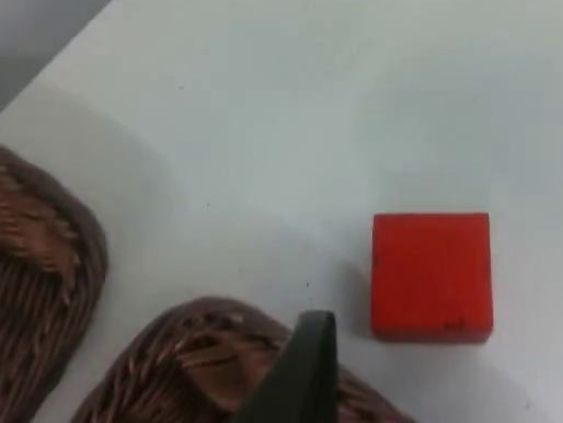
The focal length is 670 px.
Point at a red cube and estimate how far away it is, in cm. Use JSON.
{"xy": [431, 276], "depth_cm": 26.9}
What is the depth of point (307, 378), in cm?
8.8
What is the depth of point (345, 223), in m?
0.336
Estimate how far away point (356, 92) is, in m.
0.363
